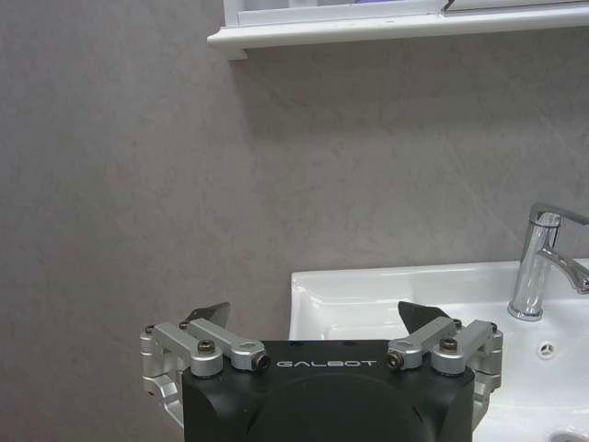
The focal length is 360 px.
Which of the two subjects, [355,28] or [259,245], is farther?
[259,245]

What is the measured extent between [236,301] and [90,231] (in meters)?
0.296

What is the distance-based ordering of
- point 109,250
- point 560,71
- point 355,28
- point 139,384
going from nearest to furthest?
point 355,28
point 560,71
point 109,250
point 139,384

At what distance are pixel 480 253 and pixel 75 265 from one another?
29.55 inches

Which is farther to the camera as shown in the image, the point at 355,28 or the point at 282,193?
the point at 282,193

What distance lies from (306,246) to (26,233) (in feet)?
1.692

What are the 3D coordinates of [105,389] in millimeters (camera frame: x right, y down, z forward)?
(-406, 348, 762)

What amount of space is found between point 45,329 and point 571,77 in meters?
1.045

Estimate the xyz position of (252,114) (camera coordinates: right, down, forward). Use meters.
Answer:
(-0.071, -0.180, 0.586)

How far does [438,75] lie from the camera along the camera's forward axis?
56.2 centimetres

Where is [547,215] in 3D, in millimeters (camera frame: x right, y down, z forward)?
(370, -16, 529)

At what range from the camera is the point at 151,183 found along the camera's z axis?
0.626m

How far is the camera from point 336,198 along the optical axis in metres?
0.624

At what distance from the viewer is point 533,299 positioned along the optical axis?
58.4 centimetres

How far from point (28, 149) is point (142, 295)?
32.0 centimetres

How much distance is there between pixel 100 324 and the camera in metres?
0.714

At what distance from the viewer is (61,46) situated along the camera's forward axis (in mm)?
564

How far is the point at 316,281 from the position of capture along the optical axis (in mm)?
643

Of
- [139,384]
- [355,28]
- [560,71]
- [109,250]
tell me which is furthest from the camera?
[139,384]

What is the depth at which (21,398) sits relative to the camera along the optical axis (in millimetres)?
776

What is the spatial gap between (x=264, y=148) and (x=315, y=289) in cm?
25.7

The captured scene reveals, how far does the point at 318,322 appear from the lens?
60.0 centimetres
